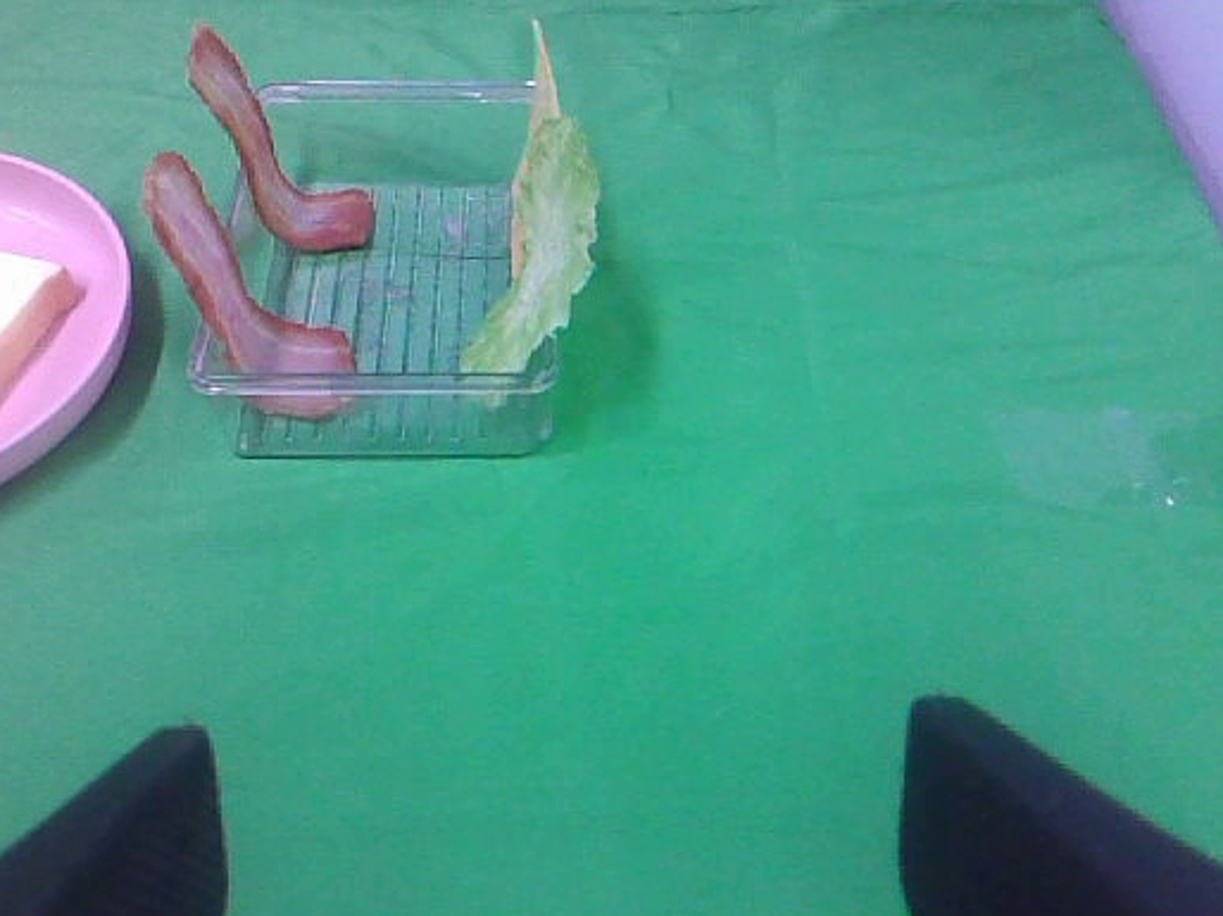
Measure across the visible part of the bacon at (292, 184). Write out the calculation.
Physical size ≈ 9.8 cm
Opposite edges: (188, 73), (351, 246)
Size in pixels = √((351 − 188)² + (246 − 73)²) = 238 px
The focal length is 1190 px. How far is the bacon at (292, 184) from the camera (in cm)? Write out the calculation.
Depth = focal length × physical size ÷ size in pixels = 1190 × 9.8 ÷ 238 = 49.0 cm
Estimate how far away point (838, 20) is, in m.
0.660
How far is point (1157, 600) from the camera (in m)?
0.419
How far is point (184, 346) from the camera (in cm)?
49.2
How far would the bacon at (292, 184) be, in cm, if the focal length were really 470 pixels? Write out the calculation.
Depth = focal length × physical size ÷ size in pixels = 470 × 9.8 ÷ 238 = 19.4 cm
